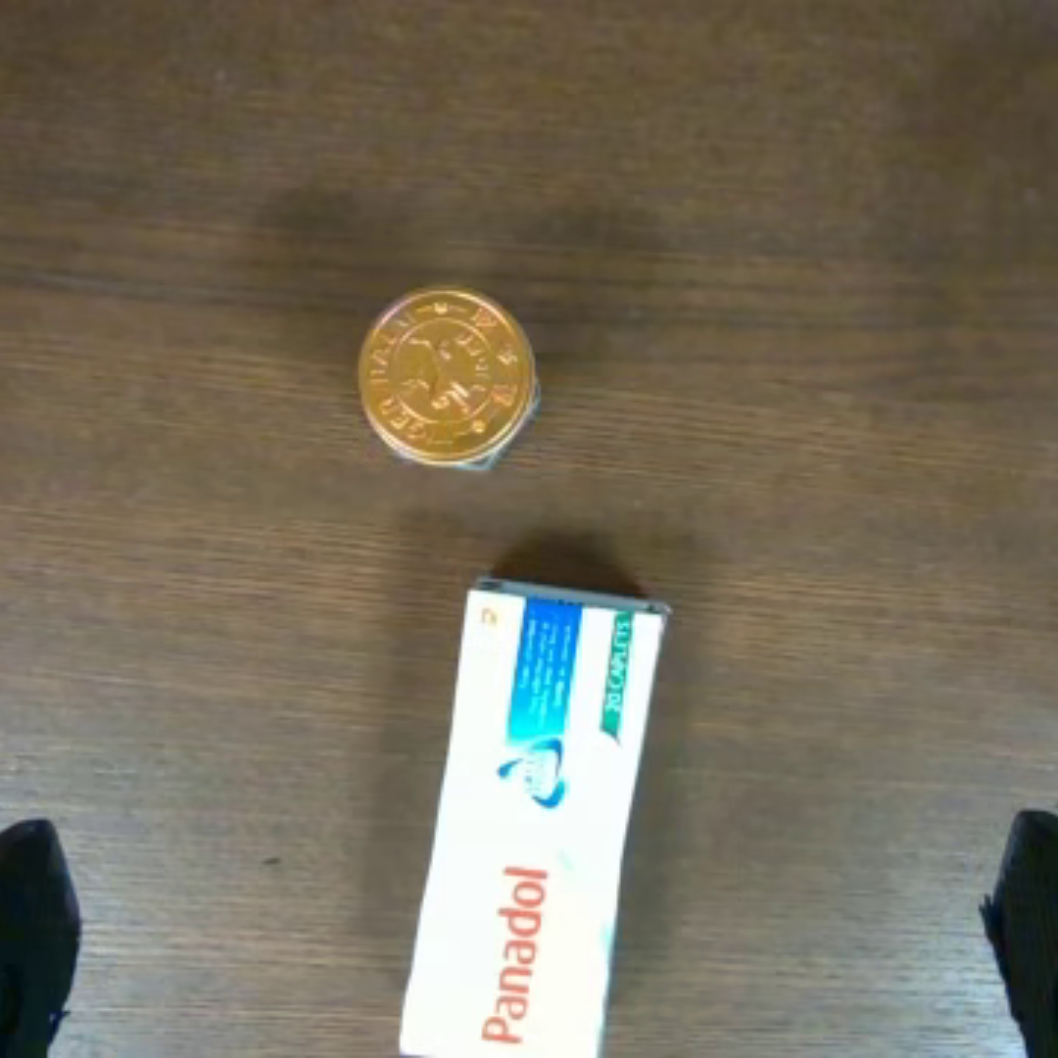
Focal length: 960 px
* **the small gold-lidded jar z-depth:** 21.3 centimeters
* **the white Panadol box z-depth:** 23.1 centimeters
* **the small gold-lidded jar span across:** 4.0 centimeters
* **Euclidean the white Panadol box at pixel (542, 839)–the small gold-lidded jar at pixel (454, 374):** 11.3 centimeters
